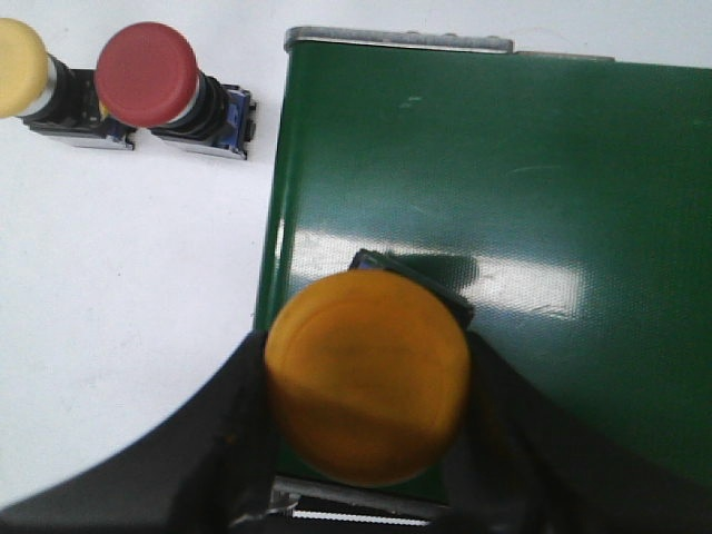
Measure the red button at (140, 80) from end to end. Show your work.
Physical size ≈ 3.7 cm
Opposite edges: (110, 111), (183, 38)
Size in pixels = √((183 - 110)² + (111 - 38)²) = 103 px
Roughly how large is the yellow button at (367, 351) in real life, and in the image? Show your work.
Physical size ≈ 4.0 cm
Opposite edges: (367, 270), (367, 485)
Size in pixels = 485 - 270 = 215 px
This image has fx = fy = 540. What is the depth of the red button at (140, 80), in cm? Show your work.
Distance from the camera = focal length · physical size / size in pixels = 540 · 3.7 / 103 = 19.4 cm
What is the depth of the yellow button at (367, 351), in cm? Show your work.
Distance from the camera = focal length · physical size / size in pixels = 540 · 4.0 / 215 = 10.0 cm
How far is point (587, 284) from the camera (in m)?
0.18
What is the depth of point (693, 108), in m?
0.18
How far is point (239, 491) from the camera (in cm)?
8.4
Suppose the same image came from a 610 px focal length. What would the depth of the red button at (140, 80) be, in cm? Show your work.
Distance from the camera = focal length · physical size / size in pixels = 610 · 3.7 / 103 = 21.9 cm
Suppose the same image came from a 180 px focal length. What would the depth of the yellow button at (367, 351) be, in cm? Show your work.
Distance from the camera = focal length · physical size / size in pixels = 180 · 4.0 / 215 = 3.3 cm
